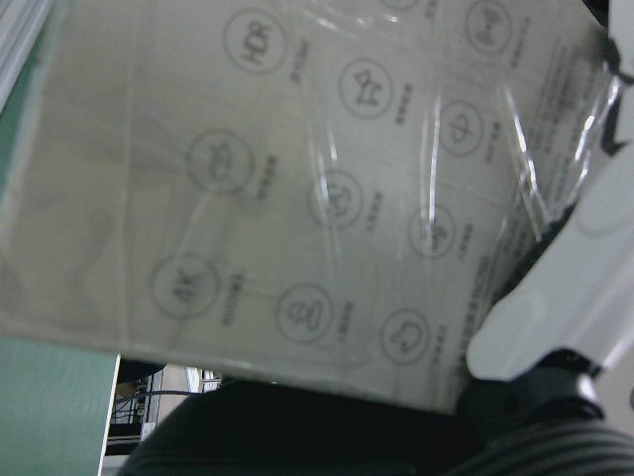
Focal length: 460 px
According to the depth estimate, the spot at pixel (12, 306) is 71 millimetres from the camera.
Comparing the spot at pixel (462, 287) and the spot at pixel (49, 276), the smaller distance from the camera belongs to the spot at pixel (49, 276).
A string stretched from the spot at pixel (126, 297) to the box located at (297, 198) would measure 33 millimetres.
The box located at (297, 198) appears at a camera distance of 82 millimetres.
